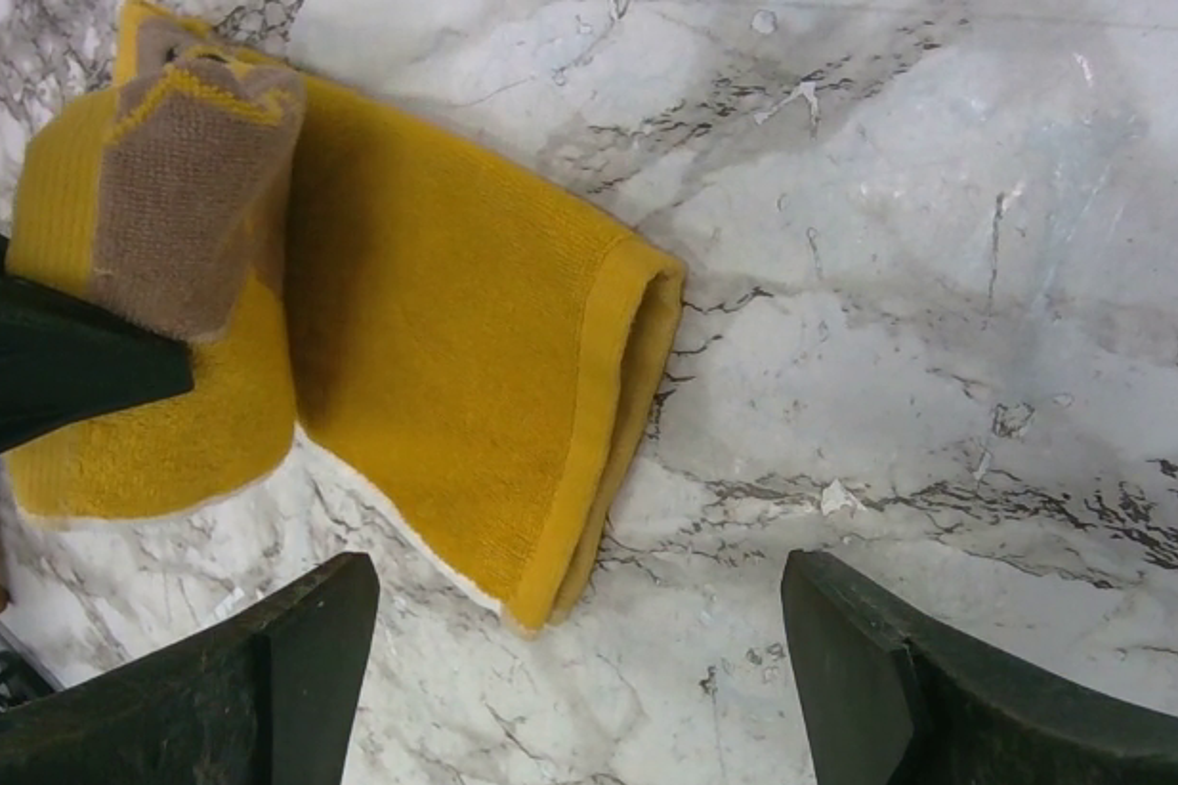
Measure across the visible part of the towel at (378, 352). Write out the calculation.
Actual size ≈ 15.0 cm
Edge pixels: (16, 235), (641, 438)
Size in the image = √((641 - 16)² + (438 - 235)²) = 657 px
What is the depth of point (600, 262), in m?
0.208
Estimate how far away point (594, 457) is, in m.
0.224
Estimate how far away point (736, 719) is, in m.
0.225
